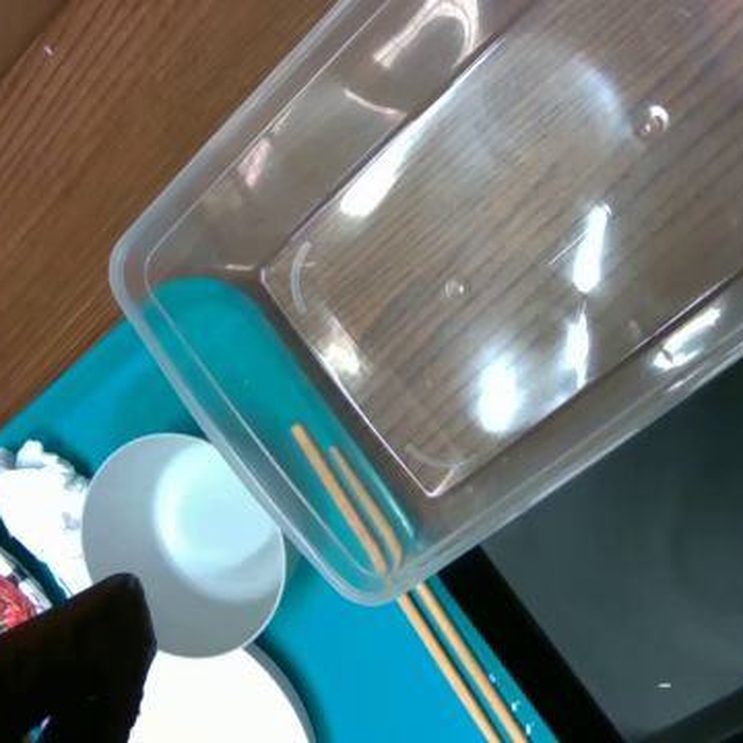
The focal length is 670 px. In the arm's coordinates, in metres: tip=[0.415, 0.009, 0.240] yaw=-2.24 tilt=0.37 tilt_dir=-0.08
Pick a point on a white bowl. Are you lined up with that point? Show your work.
White bowl: pixel (180, 529)
Going straight down, the gripper lands at: (573, 382)
Offset right in the image ~ -0.217 m
Offset up in the image ~ -0.091 m
Image right, in the arm's axes = (cos(yaw), sin(yaw)) = (cos(-2.24), sin(-2.24)) = (-0.620, -0.784)
Image up, in the arm's axes = (-sin(yaw), cos(yaw)) = (0.784, -0.620)
Move = offset right * image right + offset up * image up = -0.217 * (-0.620, -0.784) + (-0.091) * (0.784, -0.620) = (0.063, 0.227) m
Goal = tip + move = (0.415, 0.009) + (0.063, 0.227) = (0.478, 0.236) m
Length of the move = sqrt(0.063**2 + 0.227**2) = 0.236 m
Lined up (within 0.02 m)? 0.236 >= 0.02, so no
